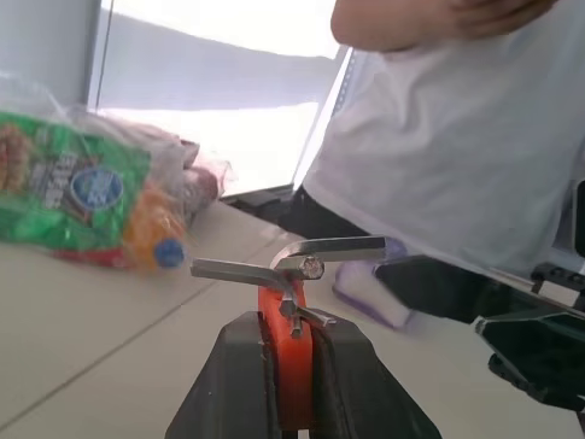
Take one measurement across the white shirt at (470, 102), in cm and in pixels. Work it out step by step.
Actual size ~ 32.0 cm
Edge pixels: (379, 62), (581, 151)
Size in pixels = sqrt((581 - 379)**2 + (151 - 62)**2) = 221 px
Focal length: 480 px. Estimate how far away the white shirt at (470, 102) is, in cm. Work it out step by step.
Depth = focal length * actual size / size in pixels = 480 * 32.0 / 221 = 69.5 cm
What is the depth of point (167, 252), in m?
0.462
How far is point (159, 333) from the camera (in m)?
0.396
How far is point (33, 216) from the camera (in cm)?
44.7
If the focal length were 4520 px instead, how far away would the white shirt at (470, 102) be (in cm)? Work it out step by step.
Depth = focal length * actual size / size in pixels = 4520 * 32.0 / 221 = 654.5 cm
